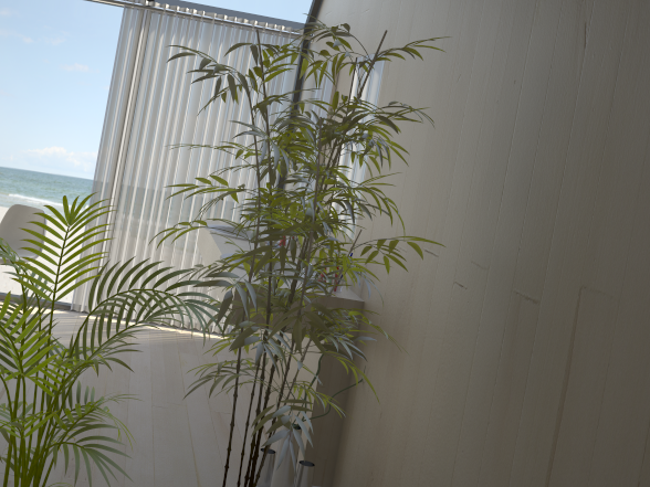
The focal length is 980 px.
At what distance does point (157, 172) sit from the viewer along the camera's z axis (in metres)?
6.30

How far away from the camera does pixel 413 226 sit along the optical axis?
3560 mm

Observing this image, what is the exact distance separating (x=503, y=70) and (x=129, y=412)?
256 centimetres

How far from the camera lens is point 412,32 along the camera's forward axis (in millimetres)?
3959

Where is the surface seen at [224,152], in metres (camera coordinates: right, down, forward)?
(-0.66, -0.59, 6.42)

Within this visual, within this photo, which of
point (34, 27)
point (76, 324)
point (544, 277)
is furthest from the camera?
point (34, 27)

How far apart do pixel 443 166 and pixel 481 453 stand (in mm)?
1025

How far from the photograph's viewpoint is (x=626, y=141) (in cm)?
214

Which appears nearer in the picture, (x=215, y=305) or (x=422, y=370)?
(x=215, y=305)

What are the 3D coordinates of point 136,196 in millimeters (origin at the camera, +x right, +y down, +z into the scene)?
(-1232, -306, 6343)

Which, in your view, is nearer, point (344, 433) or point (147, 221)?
point (344, 433)

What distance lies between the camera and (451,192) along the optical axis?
3208mm

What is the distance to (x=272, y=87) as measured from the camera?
6.38 meters

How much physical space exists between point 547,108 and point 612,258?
566 mm

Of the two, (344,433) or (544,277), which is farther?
(344,433)

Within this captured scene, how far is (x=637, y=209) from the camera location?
207 cm

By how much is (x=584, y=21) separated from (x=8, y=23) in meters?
14.8

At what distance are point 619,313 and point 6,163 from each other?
15.2 meters

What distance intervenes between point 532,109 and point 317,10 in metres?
3.89

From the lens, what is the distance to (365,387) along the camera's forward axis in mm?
3881

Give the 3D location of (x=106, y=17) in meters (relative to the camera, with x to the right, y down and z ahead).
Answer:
(-3.68, -3.82, 16.04)

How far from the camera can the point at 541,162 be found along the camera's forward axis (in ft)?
8.39

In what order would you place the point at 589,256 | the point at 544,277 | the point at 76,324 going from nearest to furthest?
the point at 589,256 → the point at 544,277 → the point at 76,324
